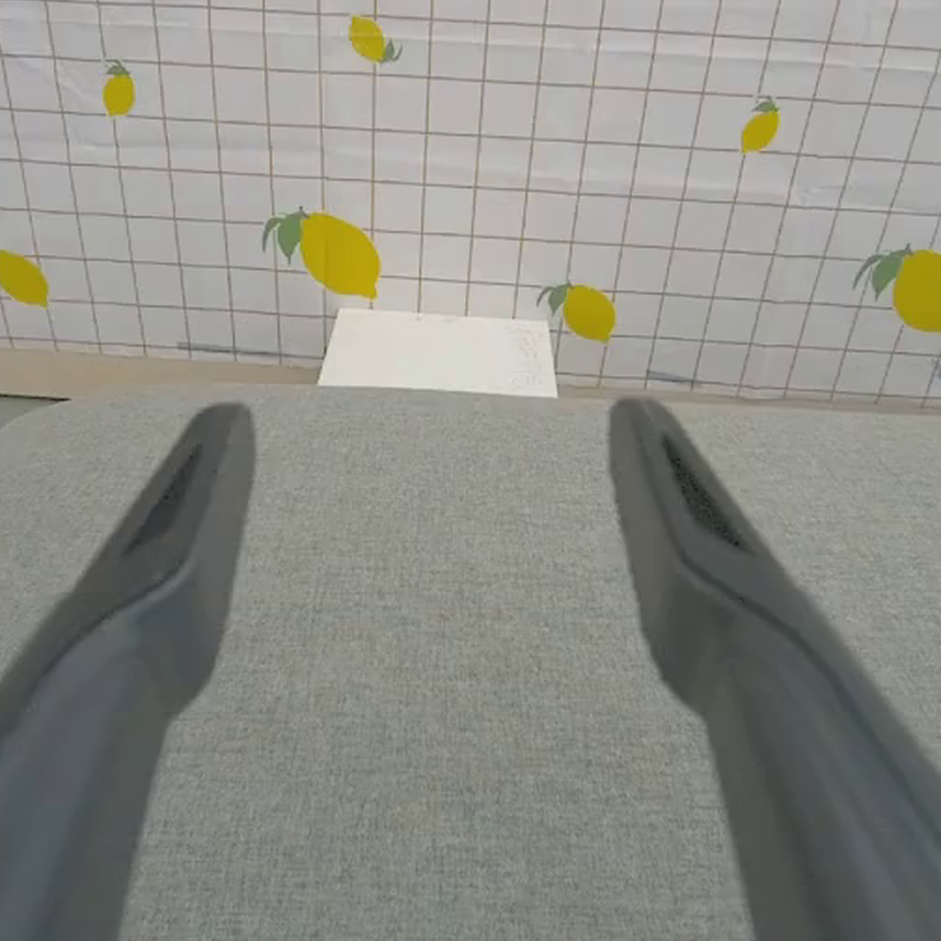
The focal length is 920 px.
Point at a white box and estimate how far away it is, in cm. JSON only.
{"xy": [436, 353], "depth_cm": 85.4}
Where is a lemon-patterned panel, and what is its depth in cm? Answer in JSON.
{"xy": [418, 62], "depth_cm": 79.0}
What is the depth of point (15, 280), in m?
0.93
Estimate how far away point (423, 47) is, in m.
0.78
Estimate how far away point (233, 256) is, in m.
0.90
